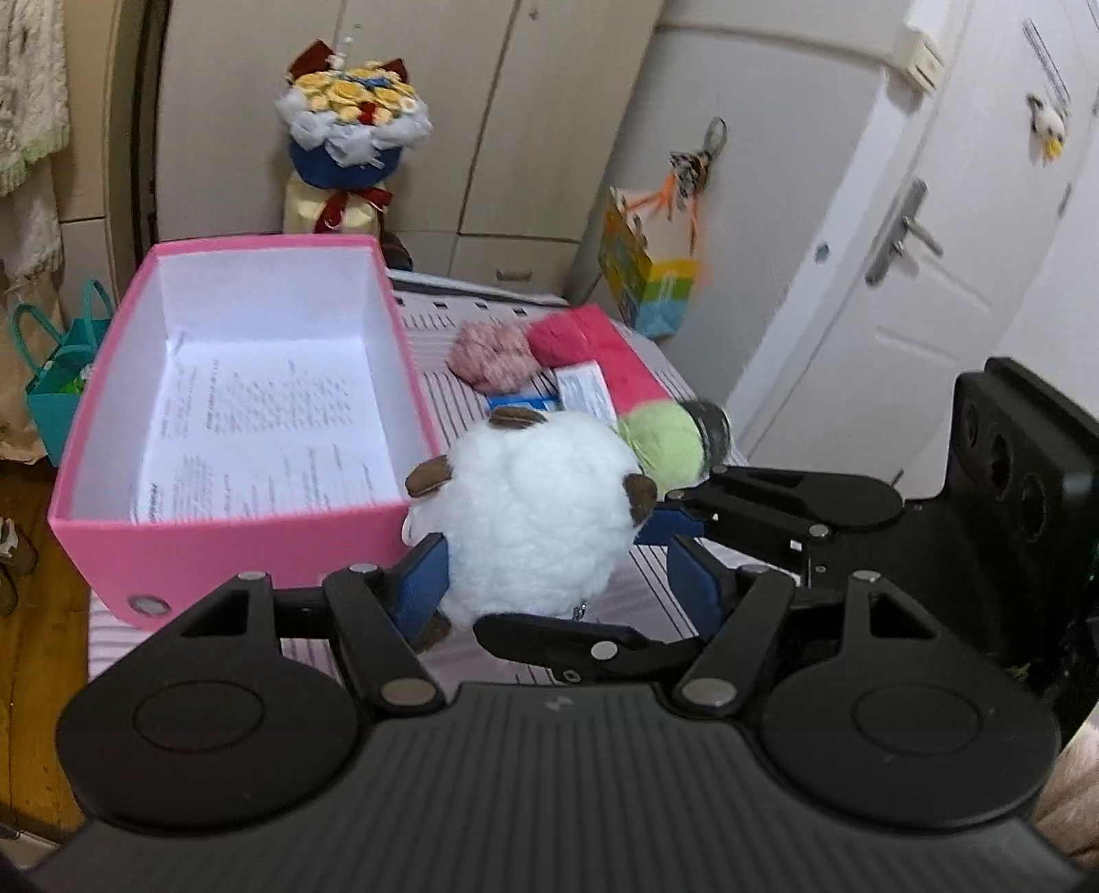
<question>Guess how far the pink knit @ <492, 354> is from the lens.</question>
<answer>47 cm, roughly.</answer>
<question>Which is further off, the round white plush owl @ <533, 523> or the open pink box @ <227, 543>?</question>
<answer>Farther: the open pink box</answer>
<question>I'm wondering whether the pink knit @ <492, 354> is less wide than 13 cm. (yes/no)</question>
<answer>yes</answer>
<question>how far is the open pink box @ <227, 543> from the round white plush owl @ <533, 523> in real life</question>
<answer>Roughly 15 cm.</answer>
